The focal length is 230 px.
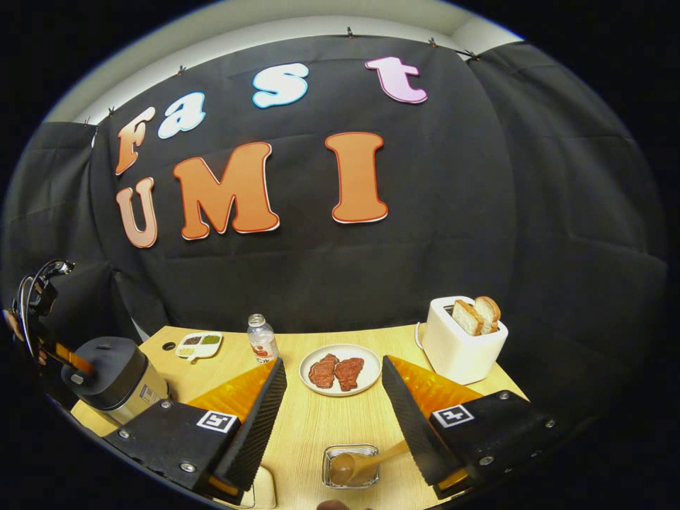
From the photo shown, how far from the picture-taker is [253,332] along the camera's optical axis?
1.524ft

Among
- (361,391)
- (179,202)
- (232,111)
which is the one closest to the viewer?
(361,391)

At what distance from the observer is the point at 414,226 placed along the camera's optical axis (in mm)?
677

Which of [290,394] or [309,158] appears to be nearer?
[290,394]

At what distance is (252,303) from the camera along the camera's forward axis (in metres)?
0.74

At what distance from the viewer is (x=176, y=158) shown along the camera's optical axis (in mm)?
576

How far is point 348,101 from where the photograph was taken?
568 mm

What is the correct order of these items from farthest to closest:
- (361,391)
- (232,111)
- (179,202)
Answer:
(179,202)
(232,111)
(361,391)

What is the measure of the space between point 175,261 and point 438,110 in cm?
112.8

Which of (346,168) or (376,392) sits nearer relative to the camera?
(376,392)

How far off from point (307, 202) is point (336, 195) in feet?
0.28

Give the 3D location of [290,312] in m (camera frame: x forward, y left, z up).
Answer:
(0.749, 0.170, -0.222)

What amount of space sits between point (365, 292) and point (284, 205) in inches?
15.98

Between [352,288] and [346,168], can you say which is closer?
[346,168]

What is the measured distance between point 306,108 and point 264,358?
2.638ft

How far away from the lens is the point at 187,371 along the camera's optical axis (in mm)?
475

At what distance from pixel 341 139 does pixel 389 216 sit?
30.4cm

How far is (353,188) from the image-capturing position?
645 millimetres

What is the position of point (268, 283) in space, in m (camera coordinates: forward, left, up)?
(0.719, 0.236, -0.107)

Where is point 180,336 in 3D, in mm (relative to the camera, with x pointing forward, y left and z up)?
(666, 612, -357)

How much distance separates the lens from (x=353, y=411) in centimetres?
37.0

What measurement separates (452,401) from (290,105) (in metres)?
0.80

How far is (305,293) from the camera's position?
0.73 meters
